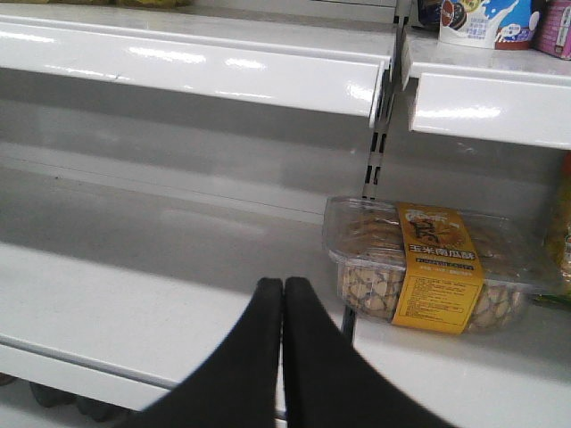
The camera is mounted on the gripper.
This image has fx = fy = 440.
1. what is distance of the yellow label at (428,267) to the camera
Answer in centimetres.
43.7 centimetres
2. What's farther from the viewpoint: pixel (14,341) or pixel (325,88)?
pixel (14,341)
3. How far from the camera would you say pixel (88,303) is? Answer in centimetres.
49.7 centimetres
4. What distance is pixel (136,280) from the camera at? Answer in centimetres.
54.1 centimetres
5. Ranking pixel (567,170) and pixel (65,327) by distance from the camera, which comes out farther?
pixel (567,170)
6. How far into the scene is pixel (327,87), counting from the camera? Answer in centimetres.
25.0 centimetres
